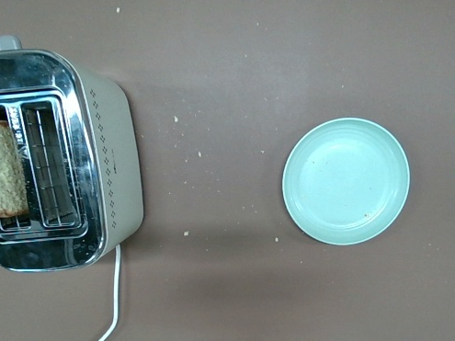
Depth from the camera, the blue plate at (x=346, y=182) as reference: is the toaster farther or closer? Closer.
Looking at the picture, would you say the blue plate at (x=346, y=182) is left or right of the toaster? Right.
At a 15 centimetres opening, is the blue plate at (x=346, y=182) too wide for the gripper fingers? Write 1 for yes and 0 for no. 1
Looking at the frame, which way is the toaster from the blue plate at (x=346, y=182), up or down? Up.
